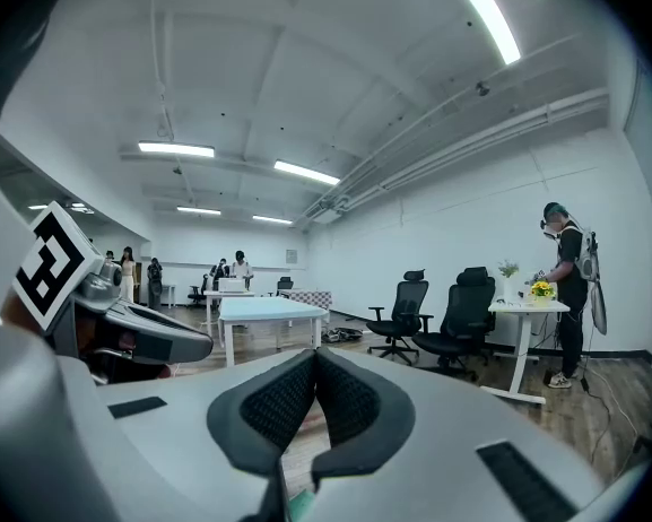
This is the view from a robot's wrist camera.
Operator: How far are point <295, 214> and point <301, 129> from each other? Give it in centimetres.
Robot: approximately 325 centimeters
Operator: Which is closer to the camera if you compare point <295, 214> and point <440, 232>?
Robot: point <440, 232>
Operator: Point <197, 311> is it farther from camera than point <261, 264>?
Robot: no
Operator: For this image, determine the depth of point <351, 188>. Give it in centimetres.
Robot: approximately 390 centimeters
